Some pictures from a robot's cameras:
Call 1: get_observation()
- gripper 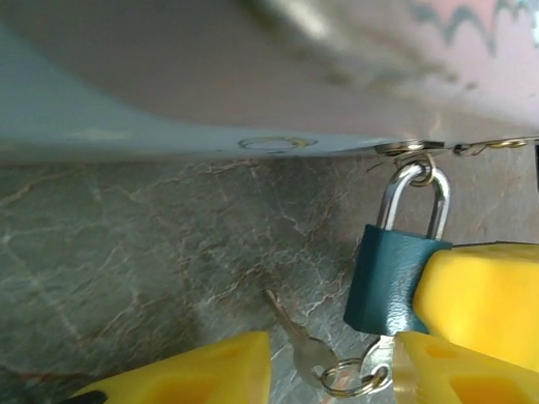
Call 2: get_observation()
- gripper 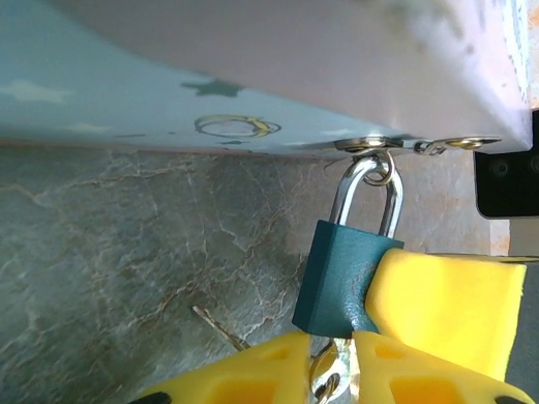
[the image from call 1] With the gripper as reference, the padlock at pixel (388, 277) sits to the right.
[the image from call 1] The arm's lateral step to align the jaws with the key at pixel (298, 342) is 9mm left.
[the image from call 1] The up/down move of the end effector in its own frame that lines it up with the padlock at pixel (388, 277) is 16mm up.
